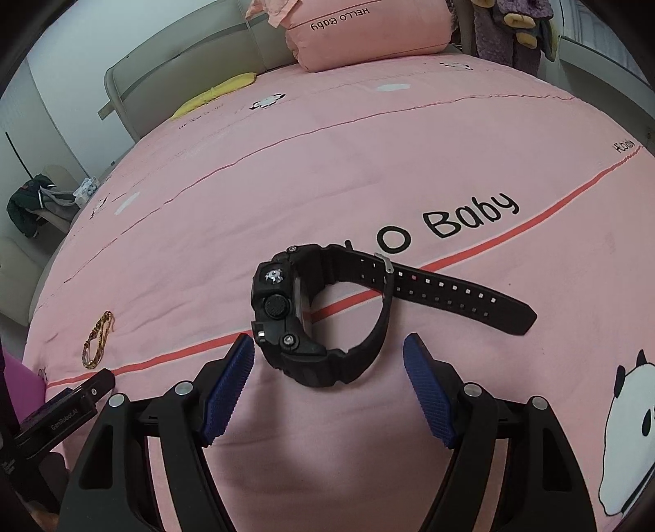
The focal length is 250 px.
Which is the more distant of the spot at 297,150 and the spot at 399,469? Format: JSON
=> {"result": "spot at 297,150"}
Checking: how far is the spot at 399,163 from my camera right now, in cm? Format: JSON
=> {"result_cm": 20.0}
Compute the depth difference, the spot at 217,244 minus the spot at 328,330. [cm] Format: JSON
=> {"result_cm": 6.6}
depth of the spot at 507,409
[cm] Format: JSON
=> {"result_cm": 6.1}
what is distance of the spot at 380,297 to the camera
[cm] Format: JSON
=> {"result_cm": 13.1}
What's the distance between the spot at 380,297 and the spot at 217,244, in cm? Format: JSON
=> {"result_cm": 14.1}
